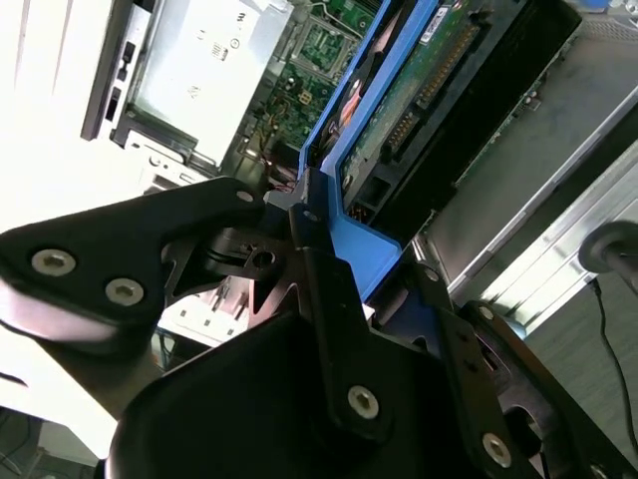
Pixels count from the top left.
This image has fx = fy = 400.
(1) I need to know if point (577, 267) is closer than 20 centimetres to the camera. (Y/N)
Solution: N
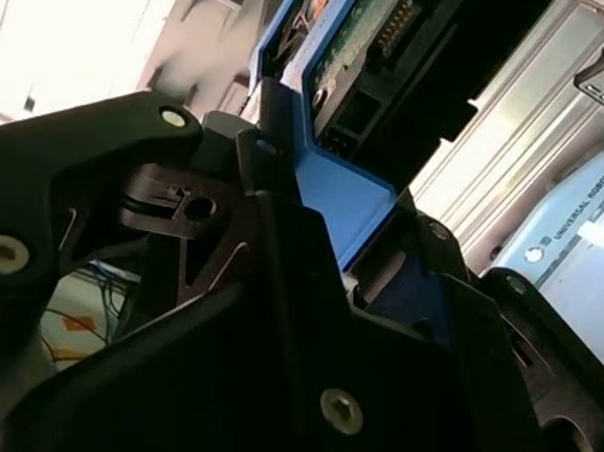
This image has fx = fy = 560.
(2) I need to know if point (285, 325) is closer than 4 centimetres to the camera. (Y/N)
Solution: N
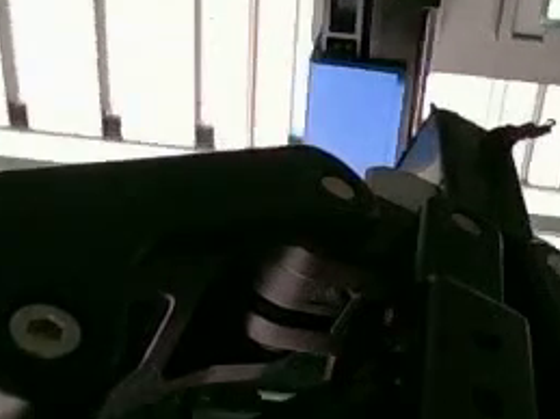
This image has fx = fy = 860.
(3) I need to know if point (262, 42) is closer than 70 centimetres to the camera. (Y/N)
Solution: Y
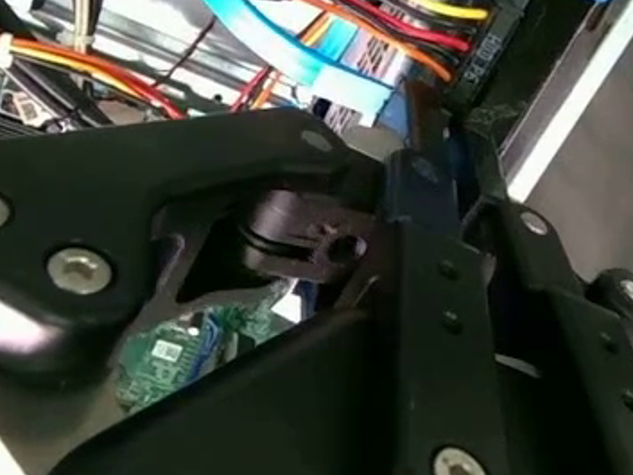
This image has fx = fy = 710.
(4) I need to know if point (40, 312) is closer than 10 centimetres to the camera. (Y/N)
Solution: Y
